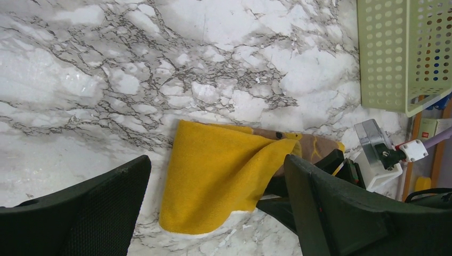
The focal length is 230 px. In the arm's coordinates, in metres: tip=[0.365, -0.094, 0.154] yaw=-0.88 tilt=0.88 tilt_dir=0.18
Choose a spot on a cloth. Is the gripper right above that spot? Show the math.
Cloth: pixel (226, 160)
Spot straight below the gripper: (158, 132)
Error right in the image ≈ 0.080 m
Error up in the image ≈ -0.039 m
Image right, in the arm's axes = (cos(yaw), sin(yaw)) = (cos(-0.88), sin(-0.88)) = (0.637, -0.771)
Image up, in the arm's axes = (-sin(yaw), cos(yaw)) = (0.771, 0.637)
Move = error right × image right + error up × image up = 0.080 × (0.637, -0.771) + (-0.039) × (0.771, 0.637) = (0.021, -0.087) m
Target = tip + move = (0.365, -0.094) + (0.021, -0.087) = (0.386, -0.181) m
Length of the move = √(0.021² + (-0.087)²) = 0.089 m
Lined up (within 0.02 m)? 0.089 ≥ 0.02, so no
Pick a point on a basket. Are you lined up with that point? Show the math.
Basket: pixel (404, 26)
Spot straight below the gripper: (158, 132)
Error right in the image ≈ 0.364 m
Error up in the image ≈ 0.153 m
Image right, in the arm's axes = (cos(yaw), sin(yaw)) = (cos(-0.88), sin(-0.88)) = (0.637, -0.771)
Image up, in the arm's axes = (-sin(yaw), cos(yaw)) = (0.771, 0.637)
Move = error right × image right + error up × image up = 0.364 × (0.637, -0.771) + 0.153 × (0.771, 0.637) = (0.350, -0.183) m
Target = tip + move = (0.365, -0.094) + (0.350, -0.183) = (0.715, -0.277) m
Length of the move = √(0.350² + (-0.183)²) = 0.395 m
Lined up (within 0.02 m)? 0.395 ≥ 0.02, so no
